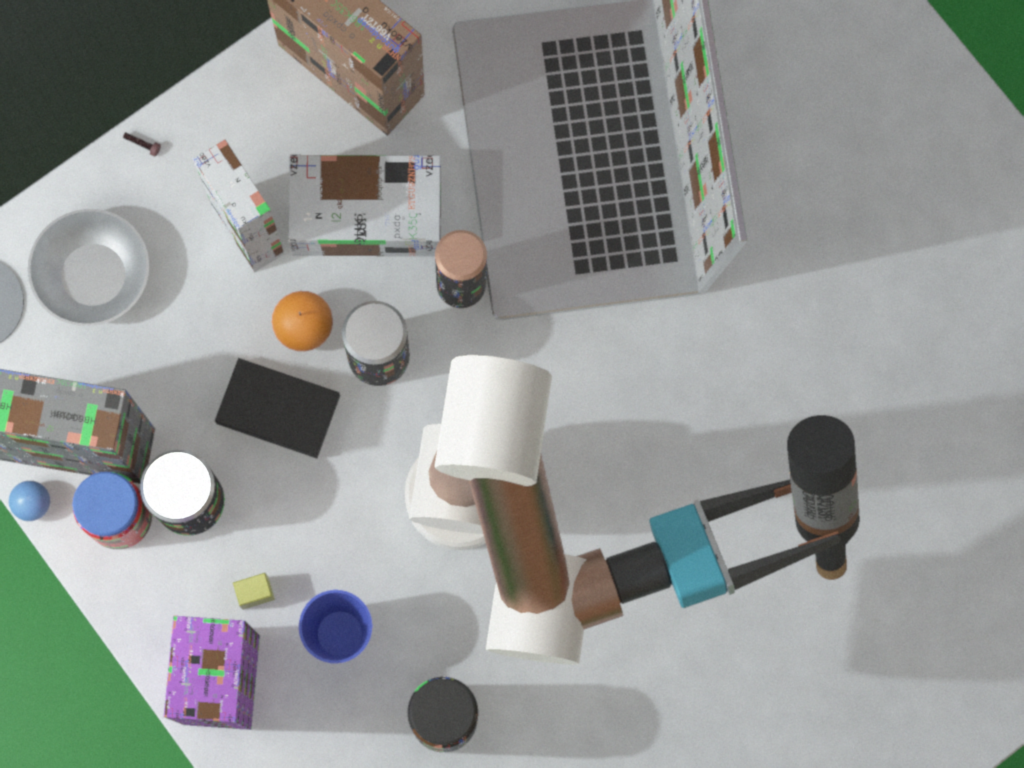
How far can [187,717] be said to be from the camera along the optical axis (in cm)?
218.5

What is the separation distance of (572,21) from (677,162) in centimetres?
19.5

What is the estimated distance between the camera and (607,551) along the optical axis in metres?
2.391

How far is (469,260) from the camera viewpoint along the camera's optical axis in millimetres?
2311

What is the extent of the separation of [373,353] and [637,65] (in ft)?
1.499

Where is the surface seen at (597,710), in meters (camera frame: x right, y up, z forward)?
(0.088, -0.338, 2.358)

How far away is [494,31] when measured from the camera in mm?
2487

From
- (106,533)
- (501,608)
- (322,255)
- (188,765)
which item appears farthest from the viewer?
(188,765)

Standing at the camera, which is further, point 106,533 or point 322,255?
point 322,255

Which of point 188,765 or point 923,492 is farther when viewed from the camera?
point 188,765

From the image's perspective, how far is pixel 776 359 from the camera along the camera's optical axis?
2.435 metres

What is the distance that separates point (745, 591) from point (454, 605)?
1.000ft

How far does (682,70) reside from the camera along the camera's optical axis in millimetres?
2393

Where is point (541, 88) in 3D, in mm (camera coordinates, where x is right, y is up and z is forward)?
(32, 321, 2476)

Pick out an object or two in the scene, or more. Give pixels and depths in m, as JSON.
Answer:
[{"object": "bowl", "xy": [88, 267], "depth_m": 2.435}]

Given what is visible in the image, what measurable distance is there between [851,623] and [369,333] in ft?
1.928

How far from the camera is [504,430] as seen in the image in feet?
6.215

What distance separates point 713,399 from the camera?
2425 mm
